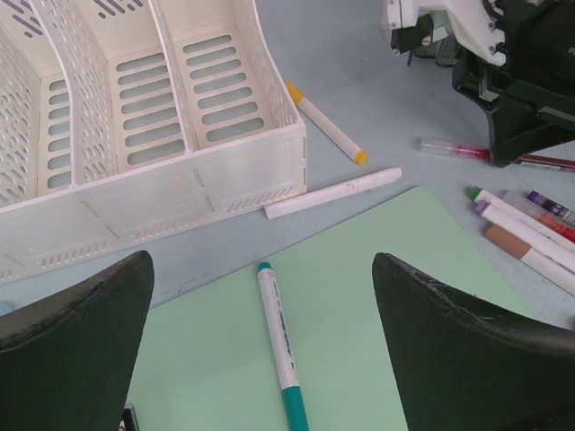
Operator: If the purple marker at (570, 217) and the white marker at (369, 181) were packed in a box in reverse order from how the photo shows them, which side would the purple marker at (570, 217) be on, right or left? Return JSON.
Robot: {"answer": "left"}
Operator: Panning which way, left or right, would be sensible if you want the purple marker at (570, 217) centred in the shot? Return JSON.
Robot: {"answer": "right"}
